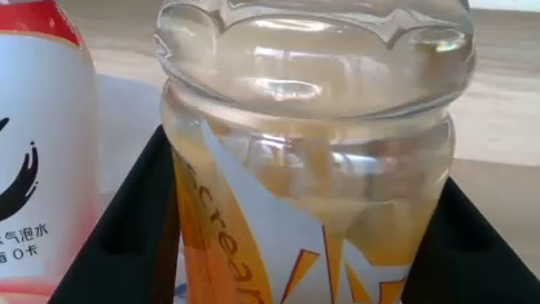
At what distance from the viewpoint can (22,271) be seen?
0.450 ft

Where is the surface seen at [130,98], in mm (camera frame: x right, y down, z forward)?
(-86, -33, 260)

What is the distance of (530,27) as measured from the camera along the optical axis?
380 millimetres

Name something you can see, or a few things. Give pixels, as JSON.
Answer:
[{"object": "orange bottle", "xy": [310, 207]}]

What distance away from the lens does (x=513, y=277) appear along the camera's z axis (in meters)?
0.08

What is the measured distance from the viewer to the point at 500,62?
396 mm

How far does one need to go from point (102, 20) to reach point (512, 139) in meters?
0.42

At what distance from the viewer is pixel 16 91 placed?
112 mm

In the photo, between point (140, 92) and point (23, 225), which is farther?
point (140, 92)

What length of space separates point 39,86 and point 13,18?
0.063 feet

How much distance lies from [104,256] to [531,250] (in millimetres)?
326

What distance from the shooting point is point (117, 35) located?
42.1 centimetres

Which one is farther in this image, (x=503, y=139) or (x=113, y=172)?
(x=503, y=139)

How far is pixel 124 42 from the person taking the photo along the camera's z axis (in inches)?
16.66

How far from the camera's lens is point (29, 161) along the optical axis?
121mm

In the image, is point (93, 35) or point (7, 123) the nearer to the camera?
point (7, 123)

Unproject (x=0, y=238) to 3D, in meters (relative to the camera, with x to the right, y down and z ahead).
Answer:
(-0.083, 0.027, 0.128)

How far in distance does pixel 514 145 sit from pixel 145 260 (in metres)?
0.43
